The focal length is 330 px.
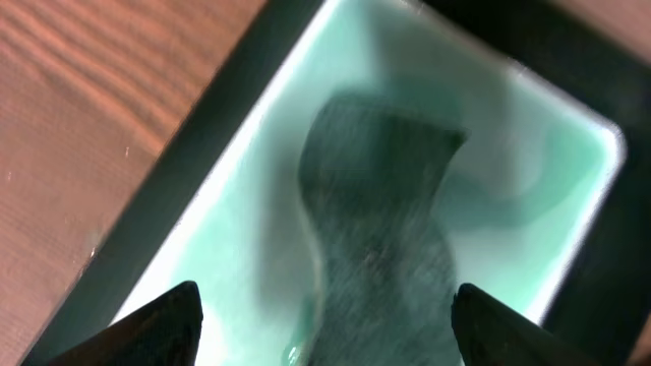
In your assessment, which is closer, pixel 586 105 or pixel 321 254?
pixel 321 254

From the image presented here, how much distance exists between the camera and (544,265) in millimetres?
162

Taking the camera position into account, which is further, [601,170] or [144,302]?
[601,170]

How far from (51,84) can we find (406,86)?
169 millimetres

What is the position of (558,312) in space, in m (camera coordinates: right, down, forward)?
(0.111, 0.062, 0.157)

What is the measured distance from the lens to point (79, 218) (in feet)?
0.49

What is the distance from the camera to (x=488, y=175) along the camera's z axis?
6.45 inches

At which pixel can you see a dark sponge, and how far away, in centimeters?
[381, 224], 12.8 centimeters

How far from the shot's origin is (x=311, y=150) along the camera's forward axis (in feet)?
0.43

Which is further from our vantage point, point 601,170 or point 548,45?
point 601,170

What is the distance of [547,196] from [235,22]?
178 millimetres

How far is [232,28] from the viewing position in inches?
6.38

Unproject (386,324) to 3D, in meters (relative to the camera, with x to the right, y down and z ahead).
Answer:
(0.022, 0.054, 0.126)

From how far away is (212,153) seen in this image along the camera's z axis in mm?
148

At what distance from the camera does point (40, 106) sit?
0.500ft

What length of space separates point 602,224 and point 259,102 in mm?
179

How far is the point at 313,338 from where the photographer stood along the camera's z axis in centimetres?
12.9

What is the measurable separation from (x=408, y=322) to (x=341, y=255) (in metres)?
0.04
